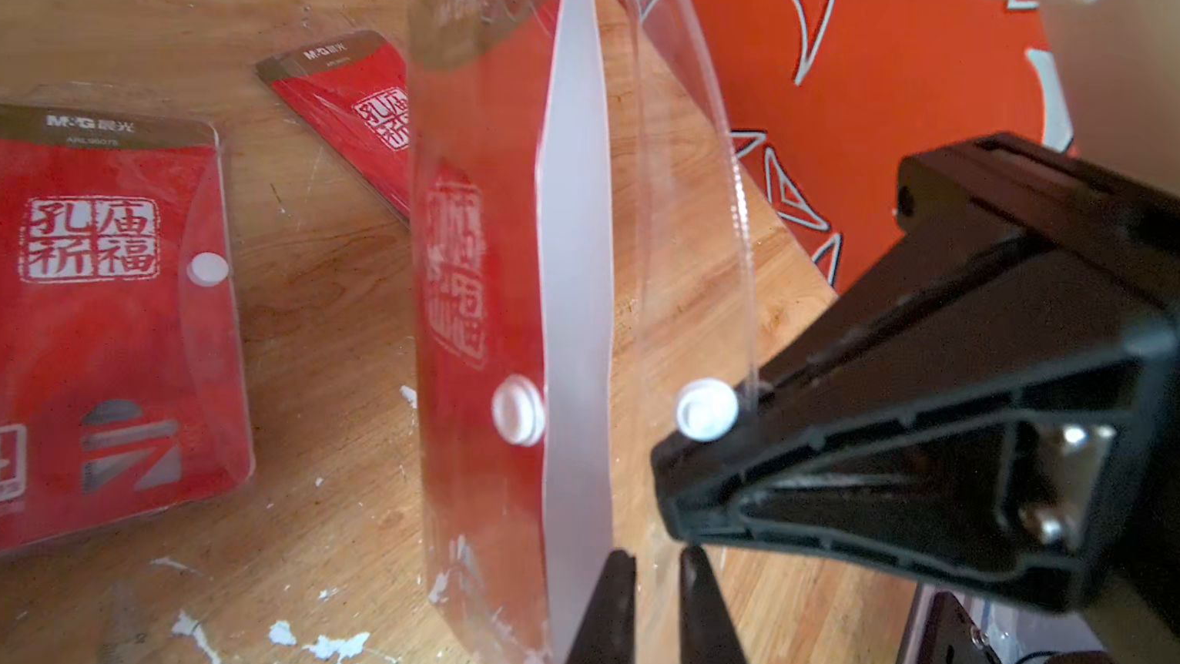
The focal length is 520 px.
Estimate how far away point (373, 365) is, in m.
0.244
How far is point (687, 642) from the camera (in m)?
0.072
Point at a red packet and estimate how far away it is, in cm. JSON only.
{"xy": [88, 423], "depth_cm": 17.6}
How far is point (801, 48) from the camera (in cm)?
52.9
